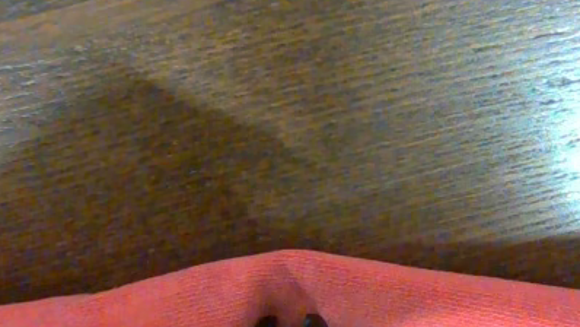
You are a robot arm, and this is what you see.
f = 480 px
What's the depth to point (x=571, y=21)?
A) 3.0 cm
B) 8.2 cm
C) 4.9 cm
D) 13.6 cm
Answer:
B
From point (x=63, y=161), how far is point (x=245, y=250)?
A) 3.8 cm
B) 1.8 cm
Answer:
A
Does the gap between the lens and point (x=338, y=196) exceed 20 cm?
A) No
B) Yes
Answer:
A
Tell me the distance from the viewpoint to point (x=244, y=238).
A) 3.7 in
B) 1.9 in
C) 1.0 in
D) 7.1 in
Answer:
A
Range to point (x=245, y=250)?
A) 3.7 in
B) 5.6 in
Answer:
A
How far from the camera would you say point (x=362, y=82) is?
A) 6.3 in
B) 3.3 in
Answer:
B
